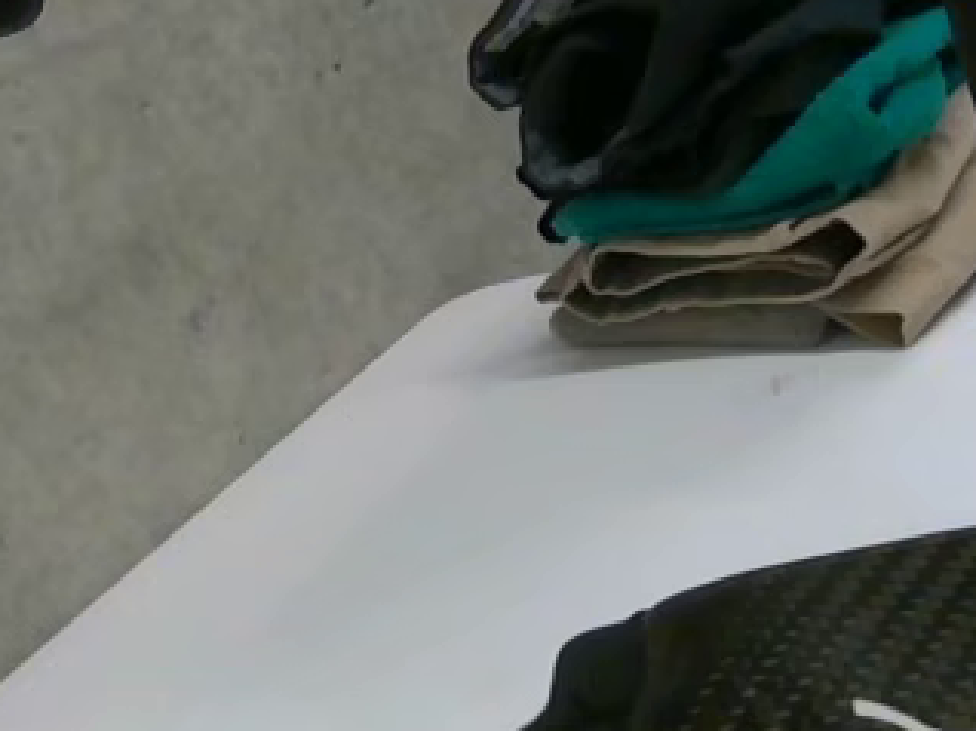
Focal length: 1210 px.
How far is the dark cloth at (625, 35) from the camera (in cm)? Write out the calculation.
True size ≈ 20.2 cm
Opposite edges: (478, 41), (886, 25)
Apparent size = √((886 - 478)² + (41 - 25)²) = 408 px
Depth = focal length · true size / apparent size = 1210 · 20.2 / 408 = 59.9 cm
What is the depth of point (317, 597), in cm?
58.9
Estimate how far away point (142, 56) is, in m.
0.81
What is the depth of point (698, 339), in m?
0.66
